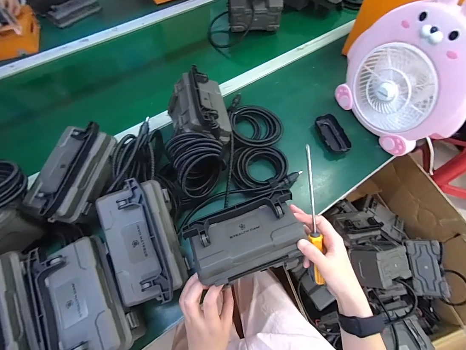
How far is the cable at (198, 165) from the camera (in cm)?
49.6
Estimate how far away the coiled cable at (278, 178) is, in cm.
55.3
